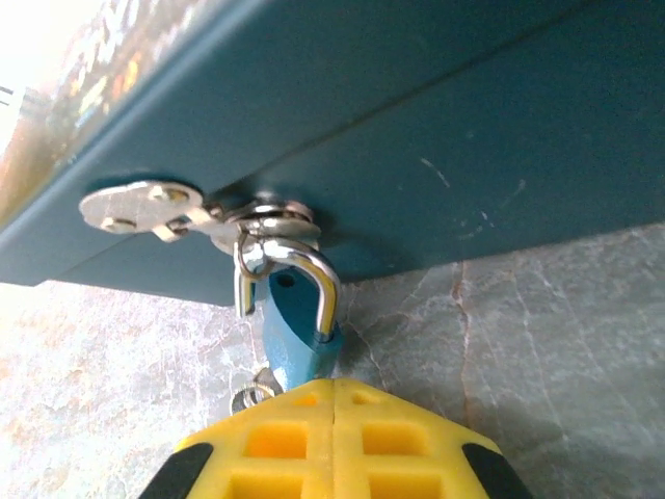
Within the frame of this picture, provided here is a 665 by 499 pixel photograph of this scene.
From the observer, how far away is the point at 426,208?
0.069 m

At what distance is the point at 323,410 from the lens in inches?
2.98

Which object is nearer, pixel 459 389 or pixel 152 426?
pixel 459 389

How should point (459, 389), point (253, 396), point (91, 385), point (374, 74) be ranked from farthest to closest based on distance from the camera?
point (91, 385), point (253, 396), point (459, 389), point (374, 74)

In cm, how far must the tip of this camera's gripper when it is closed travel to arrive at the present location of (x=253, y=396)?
4.4

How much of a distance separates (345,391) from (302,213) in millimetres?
39

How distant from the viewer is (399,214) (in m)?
0.072

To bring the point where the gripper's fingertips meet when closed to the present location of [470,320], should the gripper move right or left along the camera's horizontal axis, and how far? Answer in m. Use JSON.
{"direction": "right", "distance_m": 0.028}

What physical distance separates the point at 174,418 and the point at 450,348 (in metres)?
0.119

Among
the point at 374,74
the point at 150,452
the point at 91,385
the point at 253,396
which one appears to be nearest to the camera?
the point at 374,74

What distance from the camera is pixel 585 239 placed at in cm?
7.7

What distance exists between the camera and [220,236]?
73 mm

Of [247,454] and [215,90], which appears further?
[247,454]

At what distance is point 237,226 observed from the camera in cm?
6.9

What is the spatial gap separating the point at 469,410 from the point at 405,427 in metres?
0.019

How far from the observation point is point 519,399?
0.254 feet

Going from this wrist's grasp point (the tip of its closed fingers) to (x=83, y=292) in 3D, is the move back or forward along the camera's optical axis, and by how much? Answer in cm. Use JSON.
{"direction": "forward", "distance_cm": 17.3}

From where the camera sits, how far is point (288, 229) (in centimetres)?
7.1

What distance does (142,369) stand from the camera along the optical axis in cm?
18.3

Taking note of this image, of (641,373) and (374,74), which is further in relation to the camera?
(641,373)

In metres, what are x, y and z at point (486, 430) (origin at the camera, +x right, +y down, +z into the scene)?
(0.030, 0.037, 0.080)

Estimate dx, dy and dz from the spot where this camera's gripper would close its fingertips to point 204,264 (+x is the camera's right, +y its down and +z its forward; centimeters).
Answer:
(-3.3, -3.1, 0.7)

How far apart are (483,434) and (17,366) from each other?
39.4cm

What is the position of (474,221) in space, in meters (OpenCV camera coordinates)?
(0.025, -0.004, 0.074)

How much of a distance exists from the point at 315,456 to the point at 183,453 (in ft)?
0.067

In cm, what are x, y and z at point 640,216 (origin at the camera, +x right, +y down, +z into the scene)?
(5.2, -0.5, 6.9)

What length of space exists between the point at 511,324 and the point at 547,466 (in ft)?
0.084
